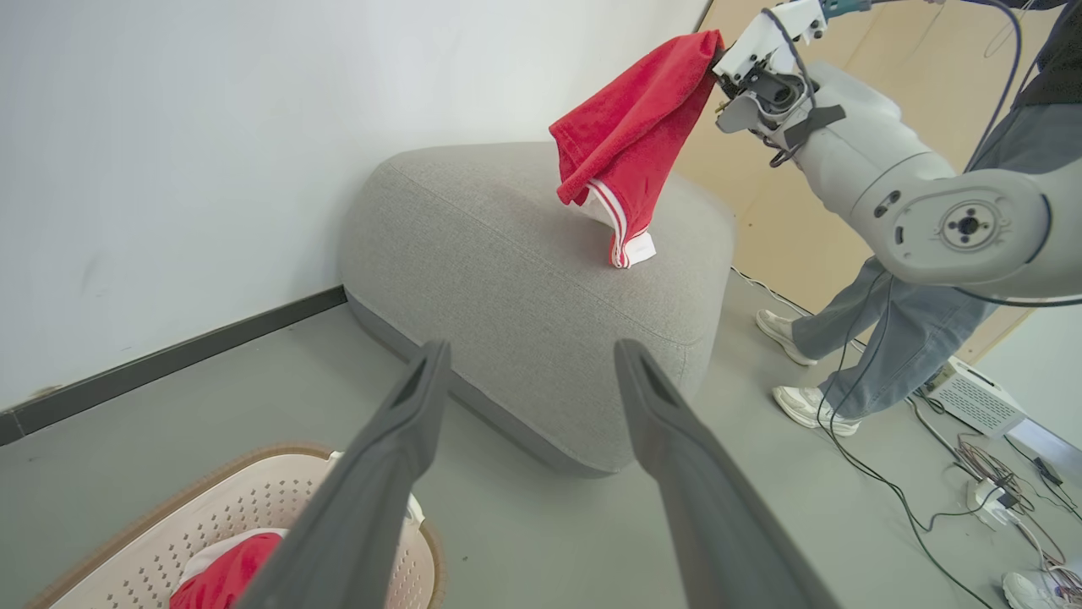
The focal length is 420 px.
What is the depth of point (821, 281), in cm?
167.9
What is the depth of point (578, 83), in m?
1.082
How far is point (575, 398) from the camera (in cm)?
51.7
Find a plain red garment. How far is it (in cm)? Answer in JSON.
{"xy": [630, 136], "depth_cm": 42.8}
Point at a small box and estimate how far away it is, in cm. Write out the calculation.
Pixel: (972, 397)
Opposite edges: (962, 421), (990, 379)
Apparent span = sqrt((990 - 962)**2 + (421 - 379)**2) = 50 px
Real span ~ 17.2 cm
Distance = focal length * real span / apparent span = 420 * 17.2 / 50 = 144.5 cm
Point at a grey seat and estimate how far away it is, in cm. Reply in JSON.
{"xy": [524, 255], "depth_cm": 52.7}
